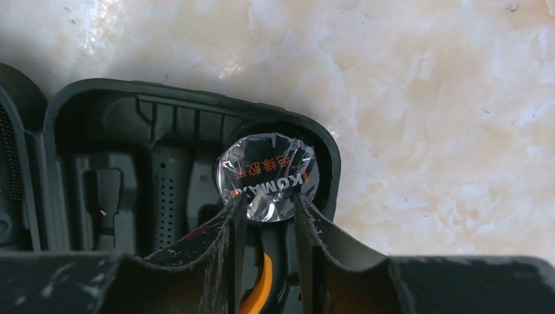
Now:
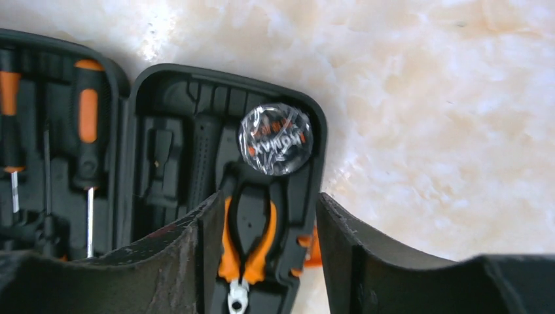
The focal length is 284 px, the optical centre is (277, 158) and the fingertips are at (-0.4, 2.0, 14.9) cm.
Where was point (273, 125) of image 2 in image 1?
[265, 163]
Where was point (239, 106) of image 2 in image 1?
[214, 130]
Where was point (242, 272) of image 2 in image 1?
out of view
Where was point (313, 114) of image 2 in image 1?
[319, 142]
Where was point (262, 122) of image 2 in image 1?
[248, 160]
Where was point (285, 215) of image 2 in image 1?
[283, 267]
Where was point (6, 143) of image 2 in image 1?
out of view
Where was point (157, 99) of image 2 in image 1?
[92, 123]
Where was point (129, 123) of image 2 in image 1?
[50, 166]
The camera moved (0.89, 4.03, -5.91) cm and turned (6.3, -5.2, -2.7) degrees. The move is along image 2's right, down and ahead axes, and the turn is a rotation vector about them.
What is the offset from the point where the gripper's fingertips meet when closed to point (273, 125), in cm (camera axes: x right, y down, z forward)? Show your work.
Same point in image 1: (265, 163)
Lens distortion: small
Without the rotation = (265, 163) rotated by (-6.3, 5.2, 2.7) degrees = (290, 194)
Parallax in y = 194 - 125 = 69 px
Pixels from centre = 194 - 158 = 36 px
Depth = (focal length * move down - pixels from centre * move ahead) / parallax = (284 * 4.03 - 36 * (-5.91)) / 69 = (1144.52 - (-212.76)) / 69 = 1357.28 / 69 = 19.7 cm
Right of the camera = (x - centre x) * depth / focal length = (273 - 277) * 19.7 / 284 = -0.3 cm
Down from the camera = (y - centre y) * depth / focal length = (125 - 158) * 19.7 / 284 = -2.3 cm
From the fingertips = (right, down, depth) - fingertips = (-0.3, -2.3, 19.7) - (-0.4, 2.0, 14.9) = (0.1, -4.3, 4.8) cm
Is that point where the fingertips would close? no
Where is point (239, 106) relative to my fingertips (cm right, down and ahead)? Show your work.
Same point in image 1: (214, 130)
Lens distortion: small
Without the rotation = (214, 130) rotated by (-6.3, 5.2, 2.7) degrees = (241, 159)
Parallax in y = 159 - 106 = 53 px
Pixels from centre = 159 - 158 = 1 px
Depth = (focal length * move down - pixels from centre * move ahead) / parallax = (284 * 4.03 - 1 * (-5.91)) / 53 = (1144.52 - (-5.91)) / 53 = 1150.43 / 53 = 21.7 cm
Right of the camera = (x - centre x) * depth / focal length = (239 - 277) * 21.7 / 284 = -2.9 cm
Down from the camera = (y - centre y) * depth / focal length = (106 - 158) * 21.7 / 284 = -4.0 cm
From the fingertips = (right, down, depth) - fingertips = (-2.9, -4.0, 21.7) - (-0.4, 2.0, 14.9) = (-2.5, -6.0, 6.8) cm
Is that point where the fingertips would close? no
